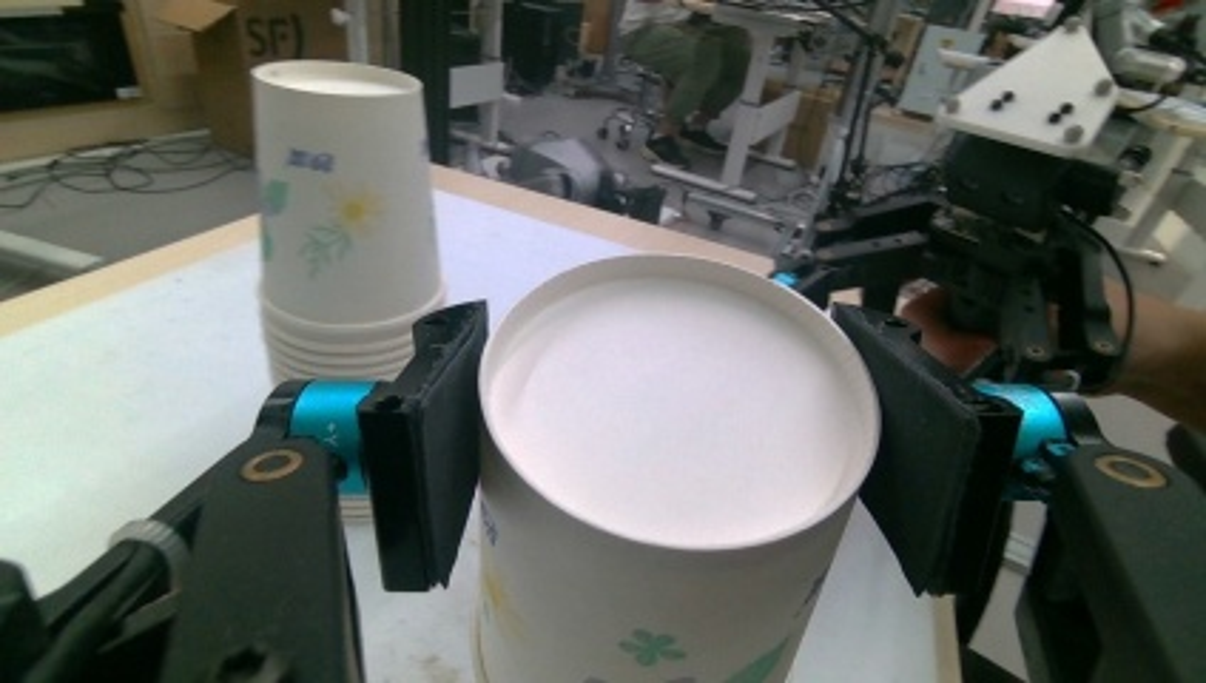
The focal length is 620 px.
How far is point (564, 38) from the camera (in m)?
4.27
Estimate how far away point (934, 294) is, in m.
0.30
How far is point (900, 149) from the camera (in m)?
3.81
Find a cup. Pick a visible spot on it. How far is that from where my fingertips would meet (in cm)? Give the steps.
Where the fingertips would meet: at (655, 381), depth ≈ 11.4 cm
Cup: at (678, 428), depth ≈ 9.0 cm
Forward = object depth - fingertip depth = 9.0 - 11.4 = -2.4 cm
Right of the fingertips ≈ 0.1 cm
Down from the fingertips ≈ 0.5 cm
Total distance = √(forward² + right² + down²) = √((-2.4)² + 0.1² + 0.5²) = 2.5 cm
